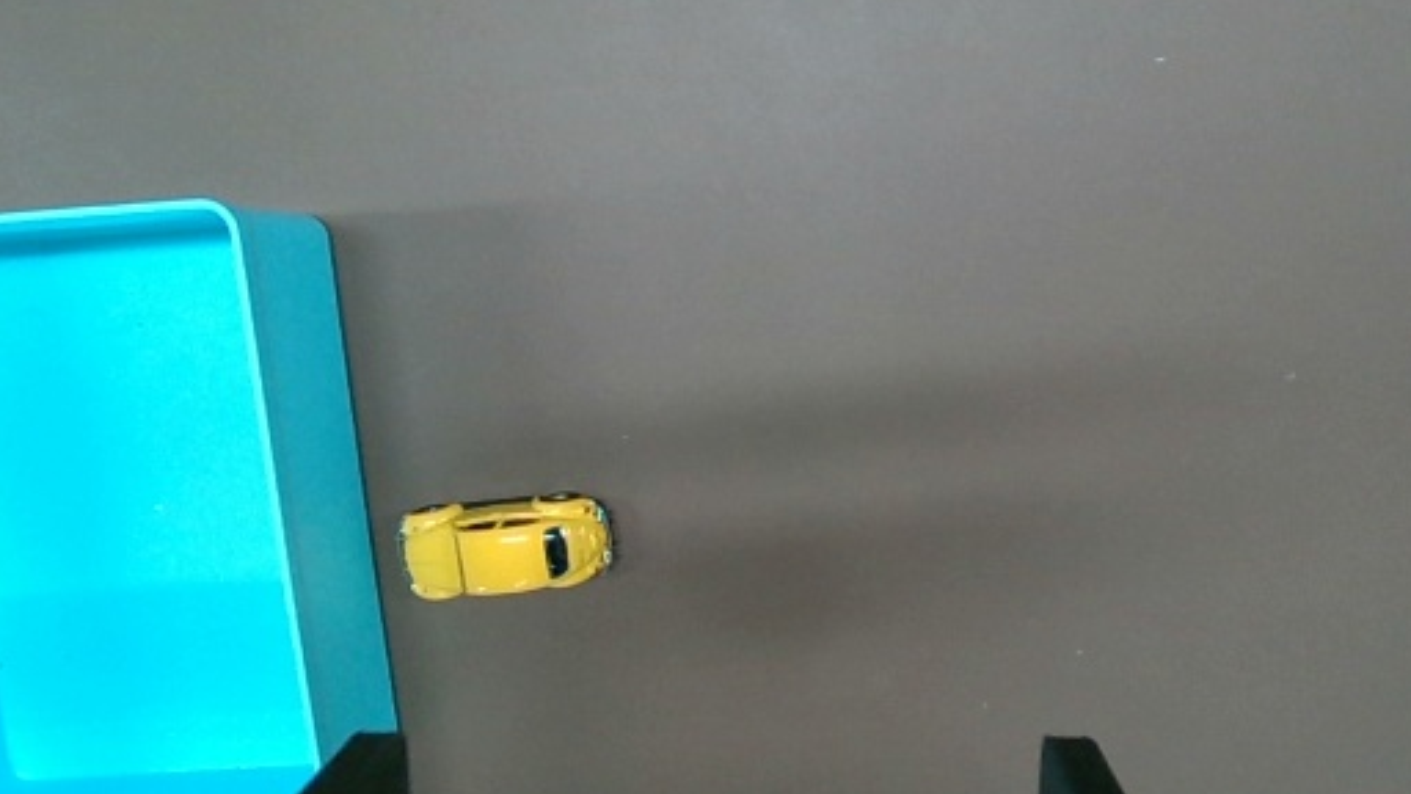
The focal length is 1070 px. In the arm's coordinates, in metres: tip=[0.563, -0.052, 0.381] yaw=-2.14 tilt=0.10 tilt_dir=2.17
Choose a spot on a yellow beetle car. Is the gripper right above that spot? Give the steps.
Yellow beetle car: pixel (478, 547)
Where the gripper would land: (806, 335)
Offset right in the image ~ -0.167 m
Offset up in the image ~ -0.100 m
Image right, in the arm's axes = (cos(yaw), sin(yaw)) = (cos(-2.14), sin(-2.14)) = (-0.539, -0.842)
Image up, in the arm's axes = (-sin(yaw), cos(yaw)) = (0.842, -0.539)
Move = offset right * image right + offset up * image up = -0.167 * (-0.539, -0.842) + (-0.100) * (0.842, -0.539) = (0.006, 0.195) m
Target = tip + move = (0.563, -0.052) + (0.006, 0.195) = (0.569, 0.143) m
Length of the move = sqrt(0.006**2 + 0.195**2) = 0.195 m
Lined up (within 0.02 m)? 0.195 >= 0.02, so no
